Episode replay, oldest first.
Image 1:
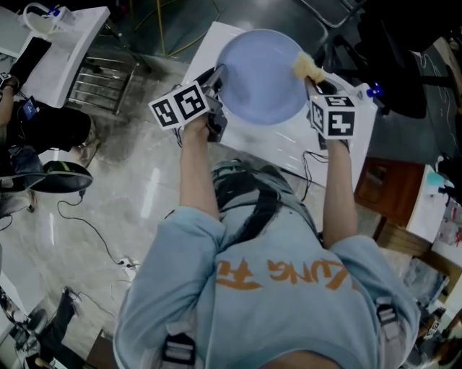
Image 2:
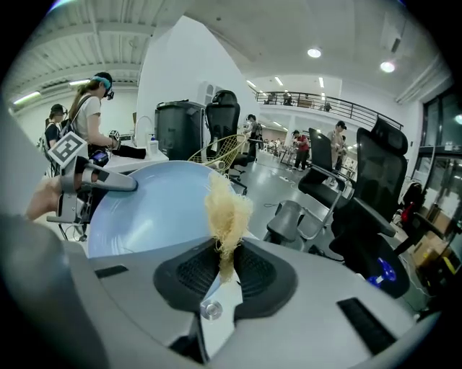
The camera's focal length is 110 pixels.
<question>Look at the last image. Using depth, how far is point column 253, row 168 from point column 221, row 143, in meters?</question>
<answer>1.692 metres</answer>
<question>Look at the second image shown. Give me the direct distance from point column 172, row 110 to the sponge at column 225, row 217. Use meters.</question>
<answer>1.395 metres</answer>
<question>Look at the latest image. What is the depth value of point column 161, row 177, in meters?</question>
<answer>0.209 metres</answer>
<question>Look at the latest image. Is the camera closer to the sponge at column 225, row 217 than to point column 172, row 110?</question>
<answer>yes</answer>
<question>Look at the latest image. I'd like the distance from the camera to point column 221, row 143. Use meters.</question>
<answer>1.107 metres</answer>
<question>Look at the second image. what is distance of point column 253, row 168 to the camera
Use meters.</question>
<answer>2.665 metres</answer>
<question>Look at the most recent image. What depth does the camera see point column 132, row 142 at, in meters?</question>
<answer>1.372 metres</answer>
